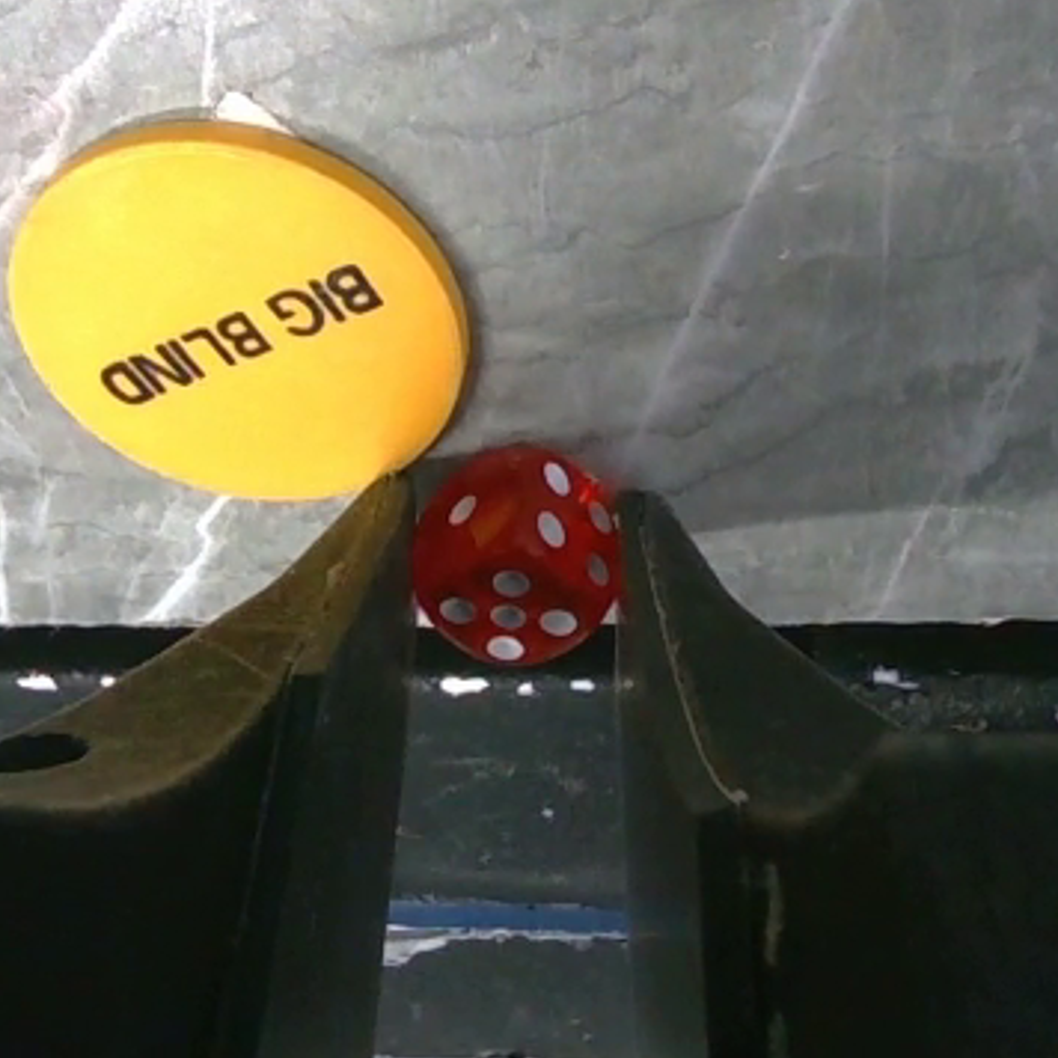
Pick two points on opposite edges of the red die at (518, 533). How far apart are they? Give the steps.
True size ≈ 2.5 cm
Edge pixels: (518, 447), (518, 667)
Size in pixels = 667 − 447 = 220 px
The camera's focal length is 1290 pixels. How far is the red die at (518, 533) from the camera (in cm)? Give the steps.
Distance from the camera = focal length × true size ÷ size in pixels = 1290 × 2.5 ÷ 220 = 14.7 cm
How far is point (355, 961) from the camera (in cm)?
10.0
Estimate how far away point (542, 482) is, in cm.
14.4
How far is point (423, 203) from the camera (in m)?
0.127
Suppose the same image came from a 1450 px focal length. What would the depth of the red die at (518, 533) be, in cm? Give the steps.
Distance from the camera = focal length × true size ÷ size in pixels = 1450 × 2.5 ÷ 220 = 16.5 cm
